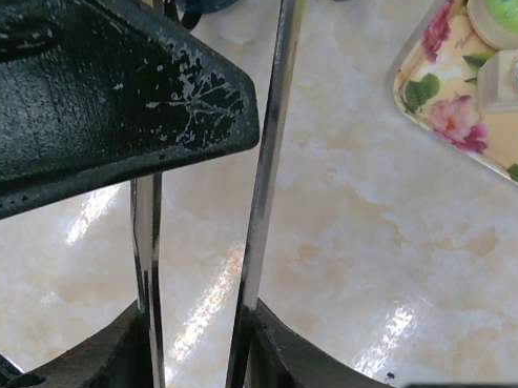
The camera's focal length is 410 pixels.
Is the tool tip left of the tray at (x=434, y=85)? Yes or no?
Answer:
yes
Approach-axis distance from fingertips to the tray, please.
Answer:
About 6.7 inches.
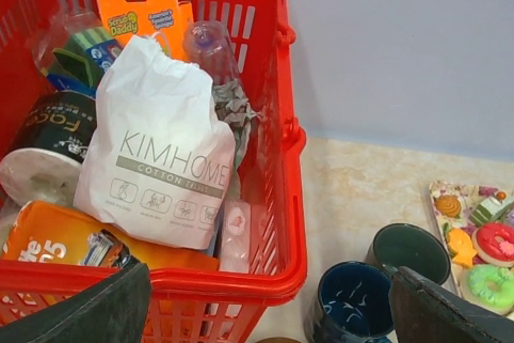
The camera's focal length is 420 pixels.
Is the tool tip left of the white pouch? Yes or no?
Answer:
no
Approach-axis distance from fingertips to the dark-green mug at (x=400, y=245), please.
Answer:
About 8.9 inches.
